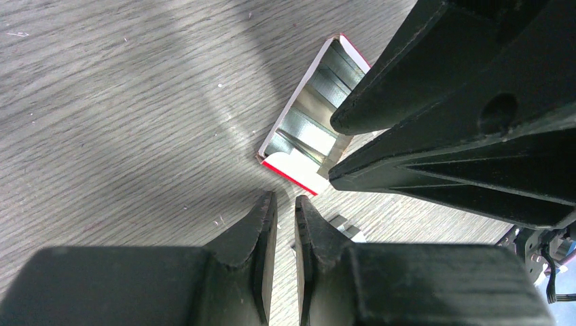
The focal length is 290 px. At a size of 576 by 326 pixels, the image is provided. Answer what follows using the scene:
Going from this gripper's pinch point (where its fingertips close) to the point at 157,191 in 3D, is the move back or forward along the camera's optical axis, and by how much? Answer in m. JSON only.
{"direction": "back", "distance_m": 0.025}

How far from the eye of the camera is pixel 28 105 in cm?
9.7

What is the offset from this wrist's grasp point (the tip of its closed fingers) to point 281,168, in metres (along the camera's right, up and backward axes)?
(-0.001, 0.016, 0.004)

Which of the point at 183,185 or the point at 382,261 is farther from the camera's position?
the point at 183,185

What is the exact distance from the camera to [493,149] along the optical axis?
86mm

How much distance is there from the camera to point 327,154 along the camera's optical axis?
0.522ft

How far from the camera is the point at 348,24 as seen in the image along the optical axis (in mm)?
149

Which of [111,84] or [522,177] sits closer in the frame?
[522,177]

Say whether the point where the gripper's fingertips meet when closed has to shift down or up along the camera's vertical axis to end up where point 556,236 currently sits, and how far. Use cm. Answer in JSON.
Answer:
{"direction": "down", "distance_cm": 6.2}

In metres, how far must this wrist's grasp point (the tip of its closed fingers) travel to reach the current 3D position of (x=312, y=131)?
0.038

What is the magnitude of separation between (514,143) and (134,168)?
131 mm

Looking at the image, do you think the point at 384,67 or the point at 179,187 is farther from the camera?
the point at 179,187

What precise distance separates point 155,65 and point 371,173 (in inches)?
3.62

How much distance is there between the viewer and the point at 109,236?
119 millimetres

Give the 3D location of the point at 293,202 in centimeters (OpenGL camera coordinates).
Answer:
(0.3, -2.0, -15.9)

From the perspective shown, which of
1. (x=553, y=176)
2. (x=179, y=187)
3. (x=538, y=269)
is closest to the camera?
(x=553, y=176)

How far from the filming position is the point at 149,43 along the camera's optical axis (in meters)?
0.109

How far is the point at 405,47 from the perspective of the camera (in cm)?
9.8

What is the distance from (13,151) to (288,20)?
117mm

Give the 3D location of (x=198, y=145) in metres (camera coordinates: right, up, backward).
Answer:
(-0.039, 0.009, -0.127)

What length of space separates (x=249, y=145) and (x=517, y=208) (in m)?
0.108

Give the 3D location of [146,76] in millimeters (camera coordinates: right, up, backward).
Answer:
(-54, 34, -112)

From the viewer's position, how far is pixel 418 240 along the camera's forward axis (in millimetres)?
226

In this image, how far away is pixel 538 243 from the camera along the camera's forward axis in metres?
0.322

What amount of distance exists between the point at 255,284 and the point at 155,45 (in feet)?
0.310

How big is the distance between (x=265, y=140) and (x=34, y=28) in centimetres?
9.1

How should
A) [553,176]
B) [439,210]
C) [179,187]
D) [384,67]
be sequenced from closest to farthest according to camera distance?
[553,176] → [384,67] → [179,187] → [439,210]
